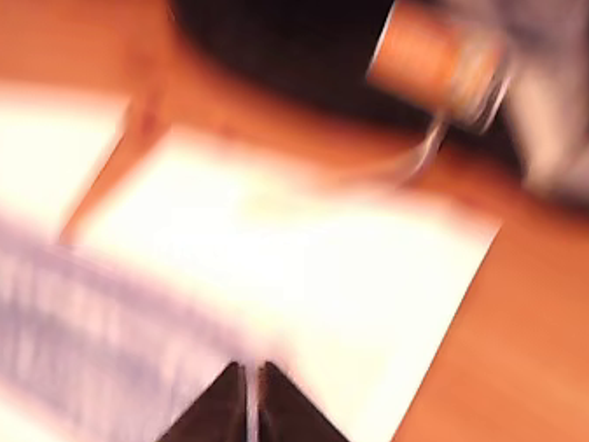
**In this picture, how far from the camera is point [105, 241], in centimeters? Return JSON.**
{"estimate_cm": 43.3}

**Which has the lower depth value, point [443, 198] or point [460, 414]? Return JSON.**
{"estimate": "point [460, 414]"}

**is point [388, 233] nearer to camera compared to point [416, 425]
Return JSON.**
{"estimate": false}

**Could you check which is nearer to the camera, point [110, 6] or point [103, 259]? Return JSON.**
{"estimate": "point [103, 259]"}

